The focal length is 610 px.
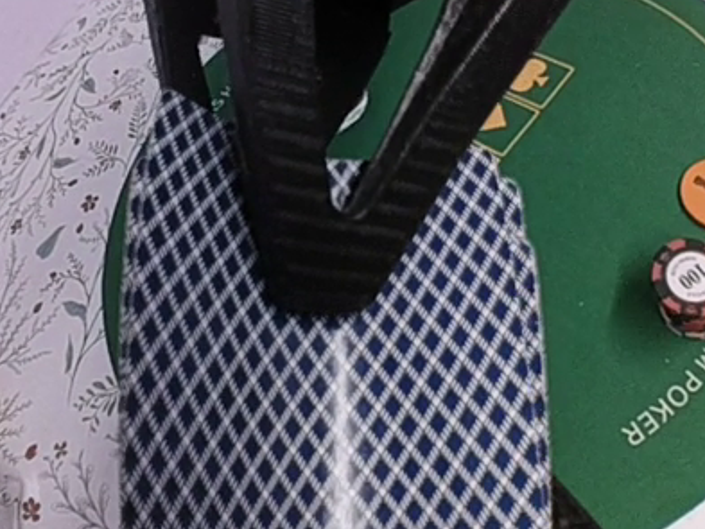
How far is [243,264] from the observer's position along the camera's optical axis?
0.080 meters

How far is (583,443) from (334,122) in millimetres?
202

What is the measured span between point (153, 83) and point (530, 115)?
12.79 inches

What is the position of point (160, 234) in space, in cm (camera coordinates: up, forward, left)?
(0.4, 7.6, 2.5)

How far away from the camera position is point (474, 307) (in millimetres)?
84

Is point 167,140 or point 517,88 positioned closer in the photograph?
point 167,140

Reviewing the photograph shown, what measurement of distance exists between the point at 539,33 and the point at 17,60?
2.169 feet

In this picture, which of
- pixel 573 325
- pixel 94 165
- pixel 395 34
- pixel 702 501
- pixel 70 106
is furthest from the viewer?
pixel 70 106

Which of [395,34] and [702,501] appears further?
[395,34]

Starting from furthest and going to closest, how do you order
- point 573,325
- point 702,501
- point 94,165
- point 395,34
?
point 94,165, point 395,34, point 573,325, point 702,501

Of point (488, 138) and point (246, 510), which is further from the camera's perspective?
point (488, 138)

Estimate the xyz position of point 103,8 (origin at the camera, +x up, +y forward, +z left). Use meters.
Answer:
(0.283, 0.609, 0.285)

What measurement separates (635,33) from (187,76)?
357 mm

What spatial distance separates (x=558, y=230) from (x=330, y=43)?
0.707 ft

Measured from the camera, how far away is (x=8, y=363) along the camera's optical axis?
1.297 ft

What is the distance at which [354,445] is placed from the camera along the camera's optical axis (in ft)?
0.241

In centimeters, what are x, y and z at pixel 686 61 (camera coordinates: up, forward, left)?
(13.1, 35.2, -22.5)

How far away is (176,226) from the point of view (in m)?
0.077

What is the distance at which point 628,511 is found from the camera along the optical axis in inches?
9.69

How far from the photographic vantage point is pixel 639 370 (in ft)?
0.905

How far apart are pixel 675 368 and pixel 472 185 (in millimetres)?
234

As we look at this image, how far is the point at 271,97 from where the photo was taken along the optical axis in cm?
7.6

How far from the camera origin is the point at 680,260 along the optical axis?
10.13 inches
